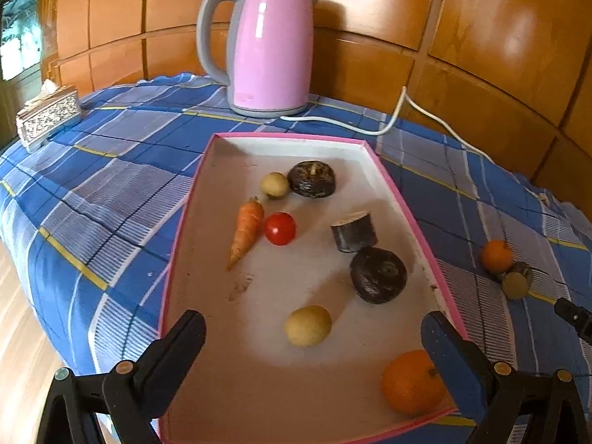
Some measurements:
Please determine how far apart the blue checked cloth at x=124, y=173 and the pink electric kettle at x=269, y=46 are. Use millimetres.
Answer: 270 mm
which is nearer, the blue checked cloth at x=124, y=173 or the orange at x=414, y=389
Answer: the orange
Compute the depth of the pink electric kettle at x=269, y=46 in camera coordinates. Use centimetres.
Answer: 30.4 cm
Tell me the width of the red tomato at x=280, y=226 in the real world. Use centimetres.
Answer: 2.4 cm
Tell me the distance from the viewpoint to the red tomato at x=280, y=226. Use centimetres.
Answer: 19.6 cm
